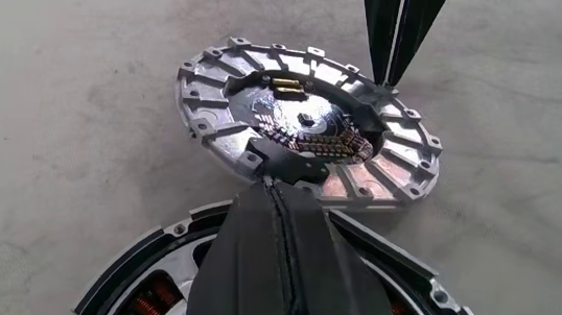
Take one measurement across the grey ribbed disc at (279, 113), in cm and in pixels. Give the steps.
Physical size ≈ 9.4 cm
Opposite edges: (176, 81), (439, 163)
Apparent size = √((439 - 176)² + (163 - 81)²) = 275 px
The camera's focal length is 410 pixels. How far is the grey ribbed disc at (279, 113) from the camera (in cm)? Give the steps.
Distance = focal length × physical size / apparent size = 410 × 9.4 / 275 = 14.0 cm
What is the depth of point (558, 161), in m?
0.138
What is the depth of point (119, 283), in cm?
10.7
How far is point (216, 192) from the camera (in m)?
0.141
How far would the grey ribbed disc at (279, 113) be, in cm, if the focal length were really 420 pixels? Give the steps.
Distance = focal length × physical size / apparent size = 420 × 9.4 / 275 = 14.4 cm
